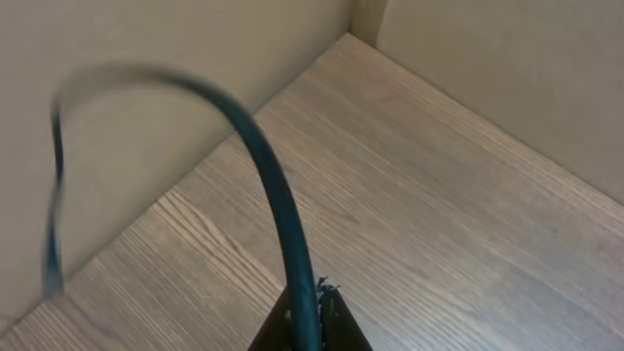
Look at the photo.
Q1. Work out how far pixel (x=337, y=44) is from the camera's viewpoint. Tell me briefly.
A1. Pixel (x=337, y=44) has a depth from the camera of 681 millimetres.

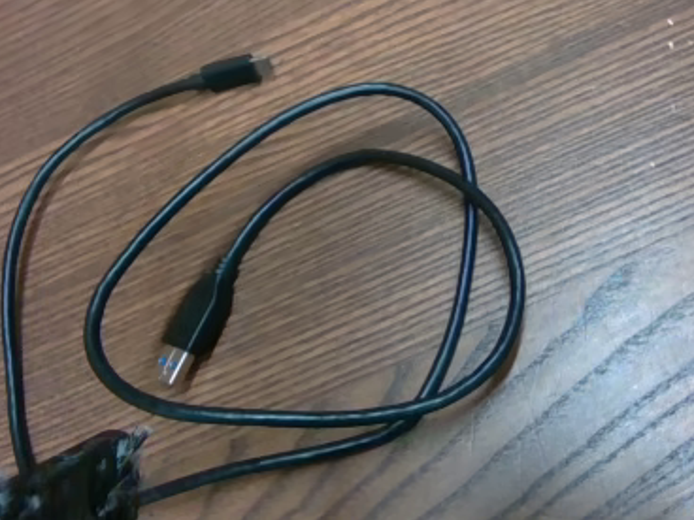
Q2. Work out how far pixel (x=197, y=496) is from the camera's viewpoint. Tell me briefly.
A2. Pixel (x=197, y=496) has a depth from the camera of 215 millimetres.

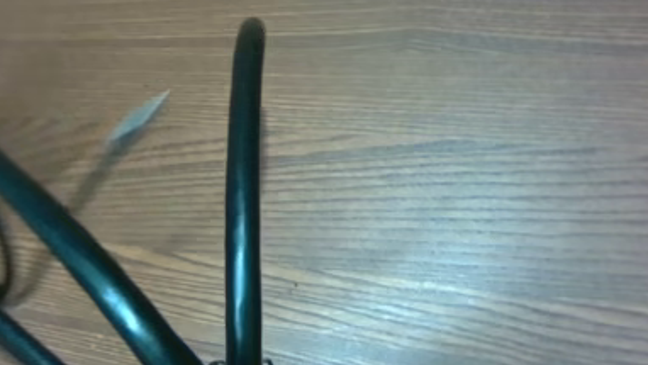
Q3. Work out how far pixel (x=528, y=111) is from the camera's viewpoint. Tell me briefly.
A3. Pixel (x=528, y=111) has a depth from the camera of 468 millimetres.

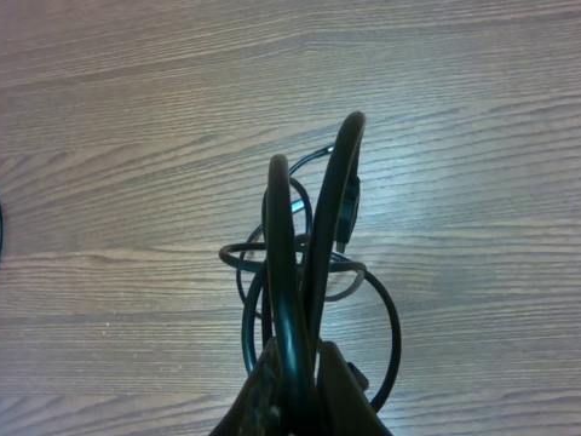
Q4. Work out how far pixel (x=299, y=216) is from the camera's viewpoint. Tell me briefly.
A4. Pixel (x=299, y=216) has a depth from the camera of 419 millimetres.

